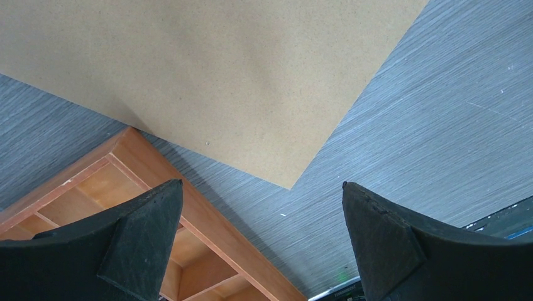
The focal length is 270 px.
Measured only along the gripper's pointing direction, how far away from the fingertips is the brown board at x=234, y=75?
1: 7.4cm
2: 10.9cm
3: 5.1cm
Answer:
2
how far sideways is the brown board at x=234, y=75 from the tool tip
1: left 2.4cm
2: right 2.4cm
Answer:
1
